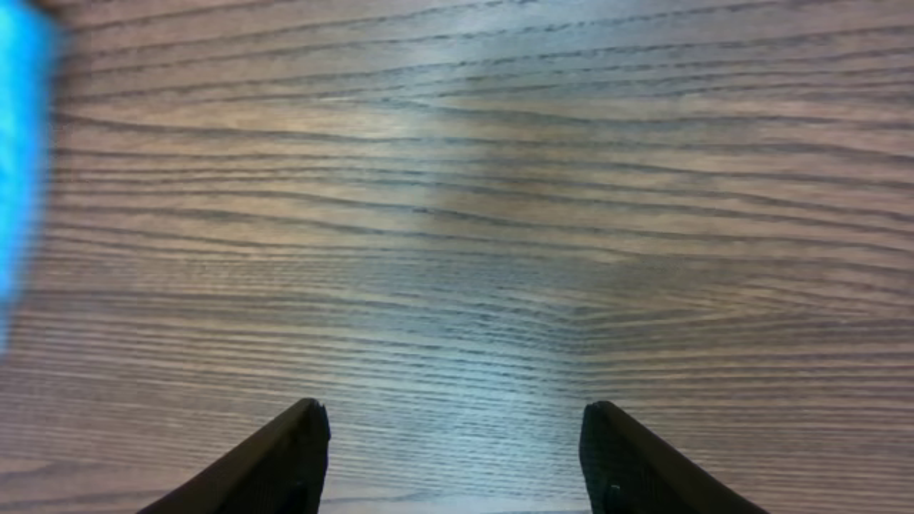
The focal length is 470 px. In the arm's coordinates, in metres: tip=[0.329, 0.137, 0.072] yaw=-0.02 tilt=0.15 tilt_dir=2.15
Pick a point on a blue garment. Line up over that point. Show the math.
Blue garment: at (26, 29)
Spot straight below the gripper: (471, 284)
Offset right in the image: about -0.158 m
Offset up in the image: about 0.087 m
Image right, in the arm's axes = (cos(yaw), sin(yaw)) = (cos(-0.02), sin(-0.02)) = (1.000, -0.020)
Image up, in the arm's axes = (-sin(yaw), cos(yaw)) = (0.020, 1.000)
Move = offset right * image right + offset up * image up = -0.158 * (1.000, -0.020) + 0.087 * (0.020, 1.000) = (-0.156, 0.090) m
Target = tip + move = (0.329, 0.137) + (-0.156, 0.090) = (0.173, 0.227) m
Distance to move = sqrt((-0.156)^2 + 0.090^2) = 0.180 m
Lined up before moving (within 0.02 m)? 0.180 >= 0.02, so no
